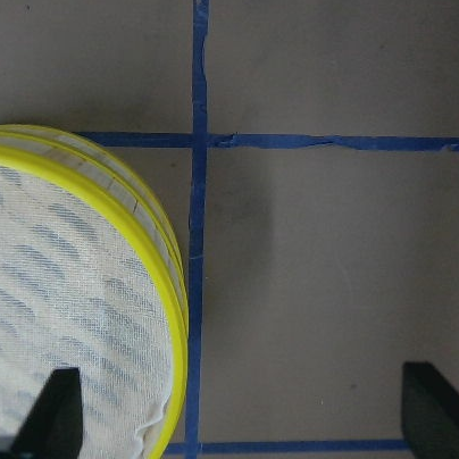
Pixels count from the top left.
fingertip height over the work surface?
0.218 meters
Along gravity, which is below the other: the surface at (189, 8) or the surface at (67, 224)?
the surface at (189, 8)
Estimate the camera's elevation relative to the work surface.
0.364 meters
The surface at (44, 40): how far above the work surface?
0.000 meters
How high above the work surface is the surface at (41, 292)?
0.086 meters
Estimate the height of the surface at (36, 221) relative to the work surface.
0.087 meters
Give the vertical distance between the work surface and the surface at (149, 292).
0.095 meters
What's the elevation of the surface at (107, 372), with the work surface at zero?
0.089 meters
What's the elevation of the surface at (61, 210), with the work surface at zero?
0.088 meters
